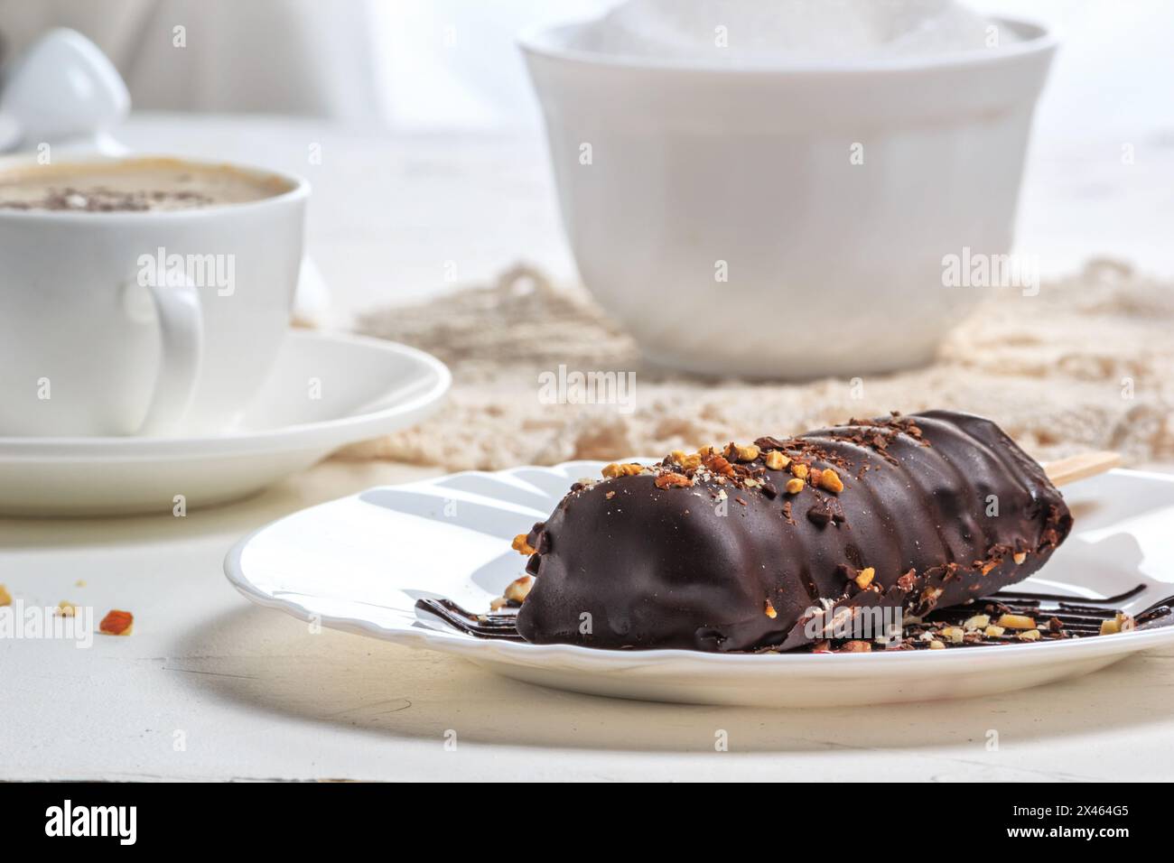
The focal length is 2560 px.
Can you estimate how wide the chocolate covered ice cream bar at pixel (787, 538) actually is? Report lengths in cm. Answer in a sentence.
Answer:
The chocolate covered ice cream bar at pixel (787, 538) has a width of 3.5 centimetres.
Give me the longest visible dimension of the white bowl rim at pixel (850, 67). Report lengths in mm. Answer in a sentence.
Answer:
The maximum extent of the white bowl rim at pixel (850, 67) is roughly 130 millimetres.
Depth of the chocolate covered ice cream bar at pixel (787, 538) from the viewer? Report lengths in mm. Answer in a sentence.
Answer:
The chocolate covered ice cream bar at pixel (787, 538) appears at a camera distance of 433 millimetres.
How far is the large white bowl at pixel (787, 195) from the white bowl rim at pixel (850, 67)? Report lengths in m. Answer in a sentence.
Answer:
Measured in 3D, the distance from the large white bowl at pixel (787, 195) to the white bowl rim at pixel (850, 67) is 0.036 metres.
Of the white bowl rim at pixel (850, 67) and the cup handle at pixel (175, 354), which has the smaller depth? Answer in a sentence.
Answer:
Of the white bowl rim at pixel (850, 67) and the cup handle at pixel (175, 354), nearest the camera position is the cup handle.
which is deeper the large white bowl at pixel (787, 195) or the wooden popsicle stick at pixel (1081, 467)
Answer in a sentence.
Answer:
Of the large white bowl at pixel (787, 195) and the wooden popsicle stick at pixel (1081, 467), the camera is farther from the large white bowl.
